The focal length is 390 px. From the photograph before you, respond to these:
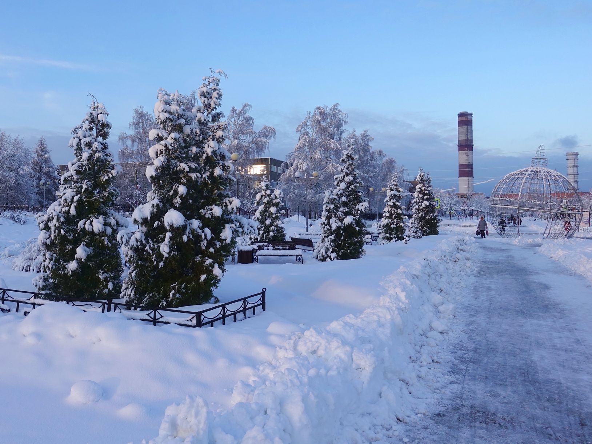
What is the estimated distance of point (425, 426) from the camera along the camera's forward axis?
511cm

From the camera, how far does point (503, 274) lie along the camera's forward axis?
635 inches

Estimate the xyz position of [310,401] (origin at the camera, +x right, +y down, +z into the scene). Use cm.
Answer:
(16, 210, 457)

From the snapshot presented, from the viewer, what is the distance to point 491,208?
121 ft

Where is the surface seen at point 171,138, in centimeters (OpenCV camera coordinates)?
(-309, -208, 972)

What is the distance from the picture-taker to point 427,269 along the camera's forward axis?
45.9ft

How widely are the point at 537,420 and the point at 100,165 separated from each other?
11247mm

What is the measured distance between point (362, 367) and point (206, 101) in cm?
786

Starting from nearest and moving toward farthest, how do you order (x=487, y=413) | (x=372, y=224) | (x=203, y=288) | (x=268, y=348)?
(x=487, y=413) → (x=268, y=348) → (x=203, y=288) → (x=372, y=224)

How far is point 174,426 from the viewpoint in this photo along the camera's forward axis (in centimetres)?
391

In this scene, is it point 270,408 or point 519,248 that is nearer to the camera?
point 270,408

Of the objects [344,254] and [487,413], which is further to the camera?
[344,254]

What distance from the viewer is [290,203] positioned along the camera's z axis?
150ft

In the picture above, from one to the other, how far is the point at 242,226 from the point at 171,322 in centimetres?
342

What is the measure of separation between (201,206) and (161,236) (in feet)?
4.04

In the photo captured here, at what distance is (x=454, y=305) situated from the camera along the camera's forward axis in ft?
33.7

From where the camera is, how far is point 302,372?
17.0ft

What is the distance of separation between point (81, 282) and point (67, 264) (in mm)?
603

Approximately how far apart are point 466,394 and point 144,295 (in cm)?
734

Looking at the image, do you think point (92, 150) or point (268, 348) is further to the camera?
point (92, 150)

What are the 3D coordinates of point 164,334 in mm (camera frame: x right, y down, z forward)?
(-2202, 1883, 6560)

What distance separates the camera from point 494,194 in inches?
1382

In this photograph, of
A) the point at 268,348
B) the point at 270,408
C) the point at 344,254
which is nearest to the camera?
the point at 270,408
